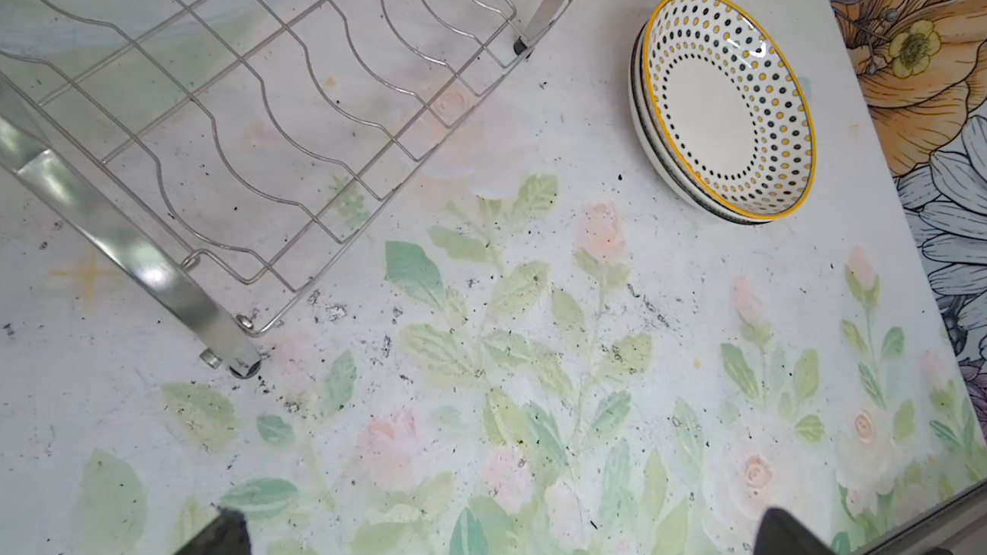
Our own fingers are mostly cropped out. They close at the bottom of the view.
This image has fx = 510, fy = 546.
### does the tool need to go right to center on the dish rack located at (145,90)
no

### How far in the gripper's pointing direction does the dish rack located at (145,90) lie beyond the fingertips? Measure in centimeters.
24.7 cm.

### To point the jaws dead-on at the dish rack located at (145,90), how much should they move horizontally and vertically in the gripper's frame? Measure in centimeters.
Left: 21.2 cm, then up: 3.2 cm.

